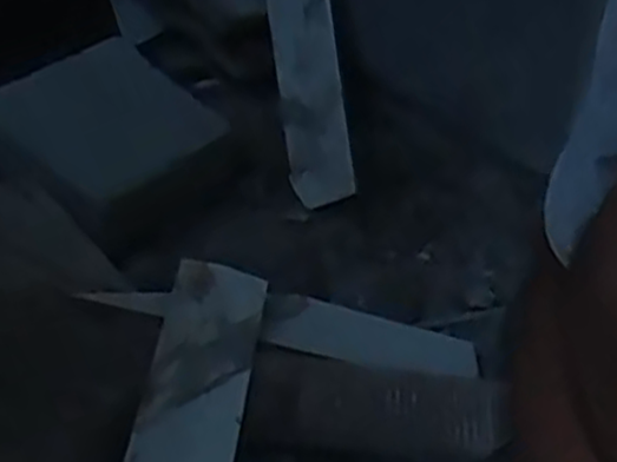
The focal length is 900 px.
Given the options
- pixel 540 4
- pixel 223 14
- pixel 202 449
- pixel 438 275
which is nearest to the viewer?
pixel 202 449

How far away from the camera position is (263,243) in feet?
3.020

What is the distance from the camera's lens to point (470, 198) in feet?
2.897

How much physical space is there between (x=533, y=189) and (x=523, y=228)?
39 mm

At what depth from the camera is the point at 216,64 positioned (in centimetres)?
100.4

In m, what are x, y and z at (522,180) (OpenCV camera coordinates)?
(0.205, -0.048, 0.858)

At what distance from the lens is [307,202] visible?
0.959m

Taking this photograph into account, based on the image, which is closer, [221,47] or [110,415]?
[110,415]

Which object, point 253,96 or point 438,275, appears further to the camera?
point 253,96

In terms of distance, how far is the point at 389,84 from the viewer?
895mm

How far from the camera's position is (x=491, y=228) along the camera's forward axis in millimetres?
879

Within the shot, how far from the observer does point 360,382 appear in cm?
71.6

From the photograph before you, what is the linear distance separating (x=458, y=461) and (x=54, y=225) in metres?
0.413

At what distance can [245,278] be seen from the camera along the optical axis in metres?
0.751

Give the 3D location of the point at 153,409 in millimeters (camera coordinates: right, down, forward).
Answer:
(-112, 129, 663)

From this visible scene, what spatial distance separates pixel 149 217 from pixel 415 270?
26.3cm

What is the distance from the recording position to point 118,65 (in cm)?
92.0

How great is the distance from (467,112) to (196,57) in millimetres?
317

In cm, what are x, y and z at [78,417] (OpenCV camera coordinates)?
(-17.0, 13.8, 67.9)

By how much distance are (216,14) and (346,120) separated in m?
0.207

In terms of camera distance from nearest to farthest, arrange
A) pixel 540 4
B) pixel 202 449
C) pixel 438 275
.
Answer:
pixel 202 449 → pixel 540 4 → pixel 438 275

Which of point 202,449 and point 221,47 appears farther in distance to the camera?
point 221,47

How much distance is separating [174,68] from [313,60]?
0.156m
